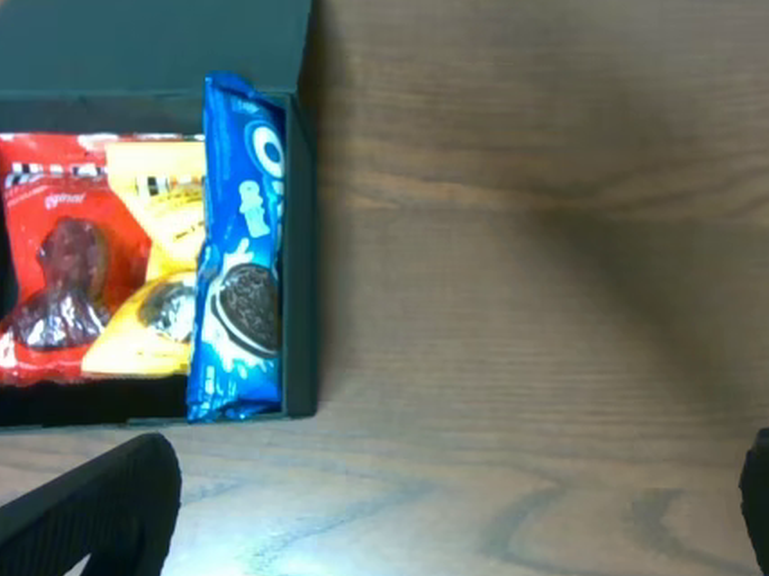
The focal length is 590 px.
Can you tell whether the cookie packet at column 235, row 364 is broader than 1.9 cm?
Answer: yes
Sanity check: how long is the cookie packet at column 235, row 364 really? Round it.
Answer: 18 cm
What's the z-distance of the cookie packet at column 235, row 364 from the camera? Round it.
Answer: 27 cm
If you measured straight from the lid at column 130, row 15 to the cookie packet at column 235, row 364 with a ruler, what would you get? Round it.
Answer: 26 cm
